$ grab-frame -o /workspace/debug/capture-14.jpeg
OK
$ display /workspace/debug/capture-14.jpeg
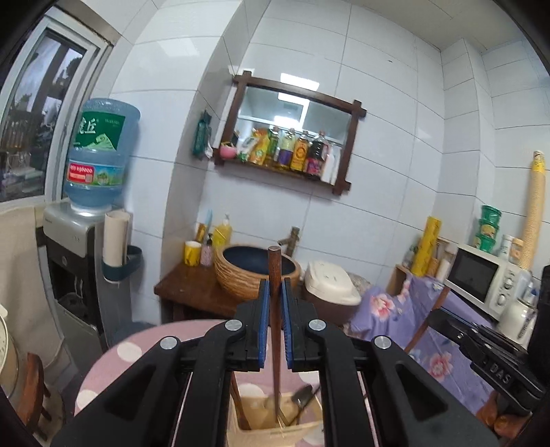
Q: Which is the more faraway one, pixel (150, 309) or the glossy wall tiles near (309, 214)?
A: The glossy wall tiles near (309, 214).
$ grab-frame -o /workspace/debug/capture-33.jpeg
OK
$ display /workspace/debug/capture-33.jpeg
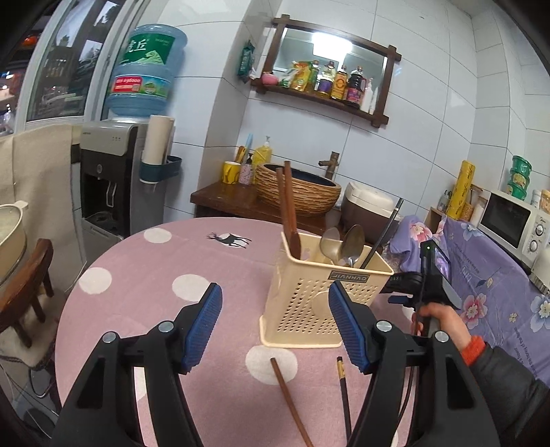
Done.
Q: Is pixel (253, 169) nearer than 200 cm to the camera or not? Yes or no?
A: Yes.
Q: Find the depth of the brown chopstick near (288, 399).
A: 19.3 cm.
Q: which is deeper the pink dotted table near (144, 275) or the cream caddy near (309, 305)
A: The pink dotted table.
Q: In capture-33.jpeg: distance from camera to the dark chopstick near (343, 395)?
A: 20.5 cm.
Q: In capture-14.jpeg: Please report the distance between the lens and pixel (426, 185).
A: 112.4 cm.
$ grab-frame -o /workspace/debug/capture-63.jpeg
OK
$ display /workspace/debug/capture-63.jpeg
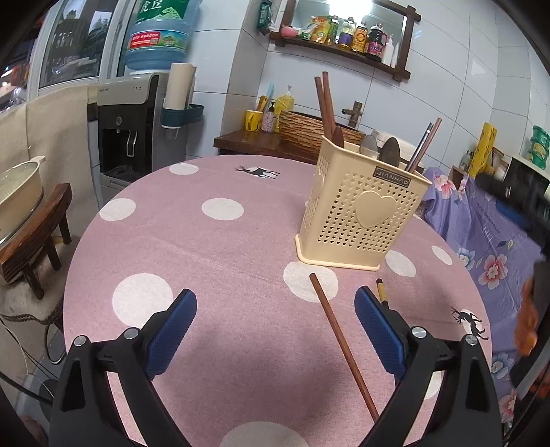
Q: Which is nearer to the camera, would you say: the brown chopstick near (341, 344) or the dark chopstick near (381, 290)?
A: The brown chopstick.
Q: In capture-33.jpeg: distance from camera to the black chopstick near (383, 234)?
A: 27.6 cm.
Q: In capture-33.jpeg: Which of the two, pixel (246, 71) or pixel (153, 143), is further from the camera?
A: Pixel (246, 71).
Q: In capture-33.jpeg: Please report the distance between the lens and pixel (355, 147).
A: 104.9 cm.
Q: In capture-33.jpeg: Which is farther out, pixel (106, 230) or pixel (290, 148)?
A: Pixel (290, 148).
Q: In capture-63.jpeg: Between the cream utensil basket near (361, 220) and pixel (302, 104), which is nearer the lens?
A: The cream utensil basket near (361, 220).
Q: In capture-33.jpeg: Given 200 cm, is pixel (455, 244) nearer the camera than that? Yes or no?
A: Yes.
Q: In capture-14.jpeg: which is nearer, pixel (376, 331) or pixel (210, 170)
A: Pixel (376, 331).
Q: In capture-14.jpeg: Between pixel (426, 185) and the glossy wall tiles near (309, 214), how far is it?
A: 85.5 cm.
